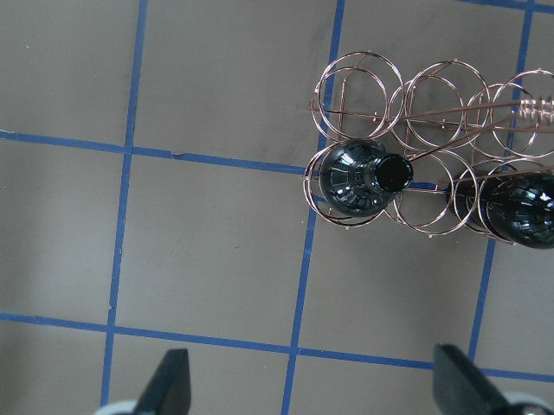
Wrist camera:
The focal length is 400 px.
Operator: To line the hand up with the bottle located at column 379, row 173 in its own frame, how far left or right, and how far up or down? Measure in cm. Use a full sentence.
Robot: To center the bottle located at column 379, row 173 on the tool axis, the gripper moves 5.3 cm right and 7.1 cm up.
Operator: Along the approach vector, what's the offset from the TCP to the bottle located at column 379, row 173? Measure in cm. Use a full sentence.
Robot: The gripper's remaining advance to be level with the bottle located at column 379, row 173 is 10.8 cm.
